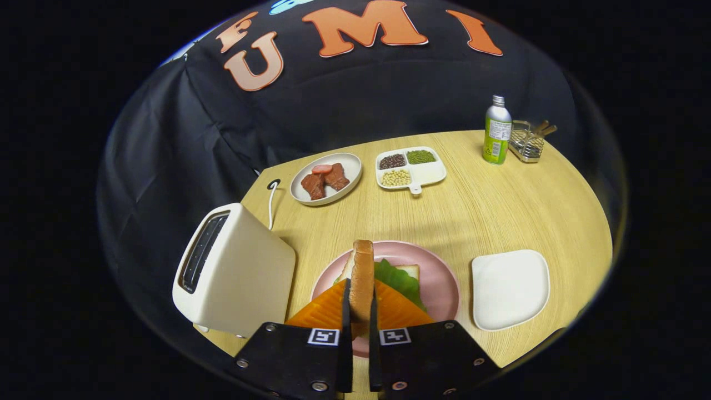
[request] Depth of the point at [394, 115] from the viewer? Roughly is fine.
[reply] 0.59 m
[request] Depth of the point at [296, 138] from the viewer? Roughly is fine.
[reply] 0.75 m
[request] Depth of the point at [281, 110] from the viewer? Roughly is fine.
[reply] 0.63 m
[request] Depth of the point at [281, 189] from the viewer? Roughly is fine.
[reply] 0.53 m
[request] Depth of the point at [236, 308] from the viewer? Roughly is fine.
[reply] 0.15 m
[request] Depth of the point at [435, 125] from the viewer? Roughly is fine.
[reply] 0.58 m
